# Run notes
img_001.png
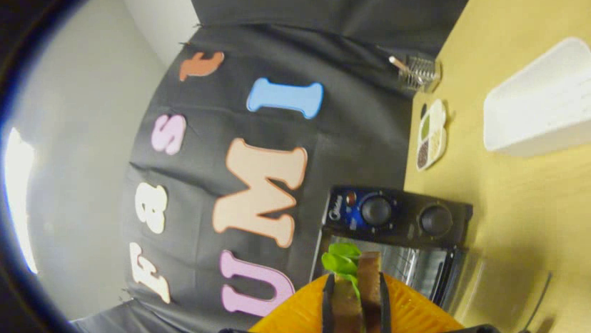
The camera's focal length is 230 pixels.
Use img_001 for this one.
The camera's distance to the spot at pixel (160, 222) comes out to 36.7 in.
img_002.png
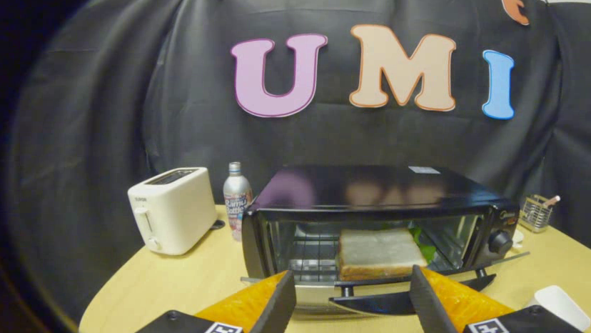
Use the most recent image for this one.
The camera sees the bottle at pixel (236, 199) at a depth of 18.8 in.
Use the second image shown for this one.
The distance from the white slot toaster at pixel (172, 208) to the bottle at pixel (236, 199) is 5.6 in.
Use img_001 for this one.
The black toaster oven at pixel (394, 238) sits 9.1 in from the camera.
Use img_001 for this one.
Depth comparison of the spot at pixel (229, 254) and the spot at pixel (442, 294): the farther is the spot at pixel (229, 254).
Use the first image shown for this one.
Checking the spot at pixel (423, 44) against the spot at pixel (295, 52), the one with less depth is the spot at pixel (423, 44).
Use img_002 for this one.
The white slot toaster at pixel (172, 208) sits 16.6 in from the camera.
